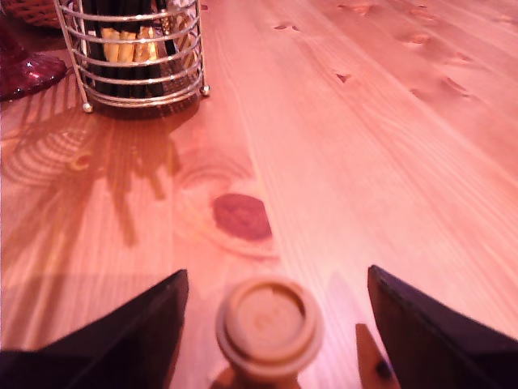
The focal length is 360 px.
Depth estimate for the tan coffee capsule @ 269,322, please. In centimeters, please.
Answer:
10.1 cm
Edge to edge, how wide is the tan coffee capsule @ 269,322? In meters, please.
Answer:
0.029 m
